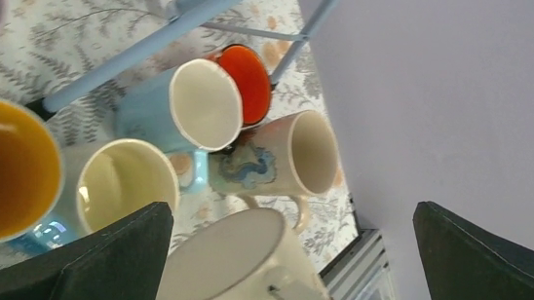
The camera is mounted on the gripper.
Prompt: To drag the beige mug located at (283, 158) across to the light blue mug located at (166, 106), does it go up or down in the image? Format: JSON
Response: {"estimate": "up"}

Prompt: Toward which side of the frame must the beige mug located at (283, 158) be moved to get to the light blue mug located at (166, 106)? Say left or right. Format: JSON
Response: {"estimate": "left"}

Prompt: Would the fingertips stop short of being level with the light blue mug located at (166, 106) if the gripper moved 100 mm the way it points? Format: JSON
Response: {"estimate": true}

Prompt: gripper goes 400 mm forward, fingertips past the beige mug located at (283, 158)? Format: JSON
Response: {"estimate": true}

